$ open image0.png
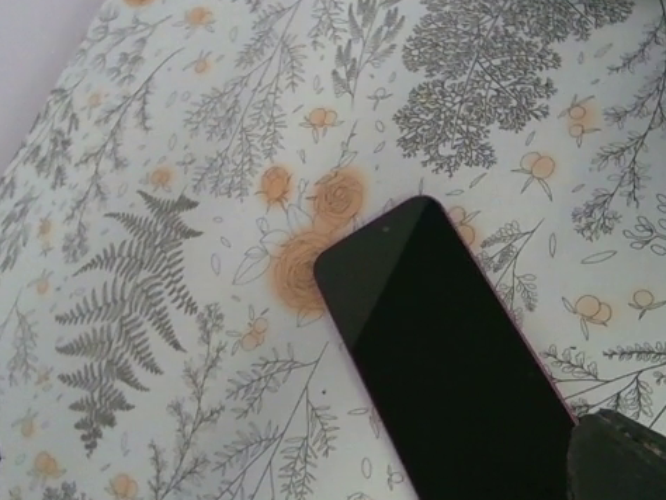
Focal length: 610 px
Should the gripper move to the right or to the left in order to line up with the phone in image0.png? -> right
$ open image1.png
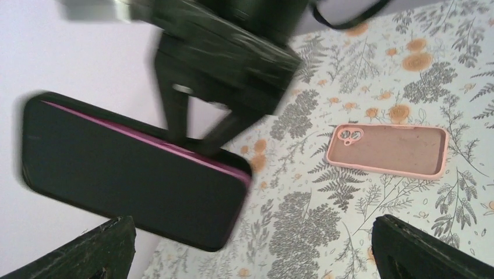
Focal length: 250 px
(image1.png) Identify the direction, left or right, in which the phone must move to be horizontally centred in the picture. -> right
